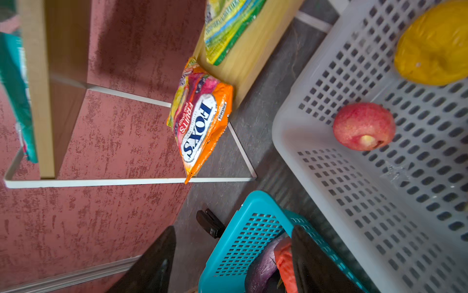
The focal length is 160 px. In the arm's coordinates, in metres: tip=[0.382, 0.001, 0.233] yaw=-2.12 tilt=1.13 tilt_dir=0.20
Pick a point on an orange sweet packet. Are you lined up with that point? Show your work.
Orange sweet packet: pixel (202, 104)
Where the gripper would land, going straight down: (324, 216)
Gap right in the image ≈ -0.091 m
Gap up in the image ≈ 0.122 m
Image right, in the arm's axes = (cos(yaw), sin(yaw)) = (cos(-2.12), sin(-2.12)) = (-0.522, -0.853)
Image up, in the arm's axes = (-sin(yaw), cos(yaw)) = (0.853, -0.522)
Move = gap right * image right + gap up * image up = -0.091 * (-0.522, -0.853) + 0.122 * (0.853, -0.522) = (0.152, 0.014) m
Goal = tip + move = (0.382, 0.001) + (0.152, 0.014) = (0.534, 0.015) m
Distance to move = sqrt(0.152^2 + 0.014^2) = 0.153 m
Lined up (within 0.02 m)? 0.153 >= 0.02, so no
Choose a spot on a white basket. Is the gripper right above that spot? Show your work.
White basket: pixel (400, 225)
Where the gripper would land, going straight down: (324, 216)
Gap right in the image ≈ 0.038 m
Gap up in the image ≈ -0.008 m
Image right, in the arm's axes = (cos(yaw), sin(yaw)) = (cos(-2.12), sin(-2.12)) = (-0.522, -0.853)
Image up, in the arm's axes = (-sin(yaw), cos(yaw)) = (0.853, -0.522)
Move = gap right * image right + gap up * image up = 0.038 * (-0.522, -0.853) + (-0.008) * (0.853, -0.522) = (-0.027, -0.028) m
Goal = tip + move = (0.382, 0.001) + (-0.027, -0.028) = (0.355, -0.027) m
Distance to move = sqrt((-0.027)^2 + (-0.028)^2) = 0.039 m
Lined up (within 0.02 m)? 0.039 >= 0.02, so no
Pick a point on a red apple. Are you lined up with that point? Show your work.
Red apple: pixel (364, 127)
Where the gripper would land, going straight down: (324, 216)
Gap right in the image ≈ 0.032 m
Gap up in the image ≈ 0.084 m
Image right, in the arm's axes = (cos(yaw), sin(yaw)) = (cos(-2.12), sin(-2.12)) = (-0.522, -0.853)
Image up, in the arm's axes = (-sin(yaw), cos(yaw)) = (0.853, -0.522)
Move = gap right * image right + gap up * image up = 0.032 * (-0.522, -0.853) + 0.084 * (0.853, -0.522) = (0.055, -0.071) m
Goal = tip + move = (0.382, 0.001) + (0.055, -0.071) = (0.437, -0.070) m
Distance to move = sqrt(0.055^2 + (-0.071)^2) = 0.090 m
Lined up (within 0.02 m)? 0.090 >= 0.02, so no
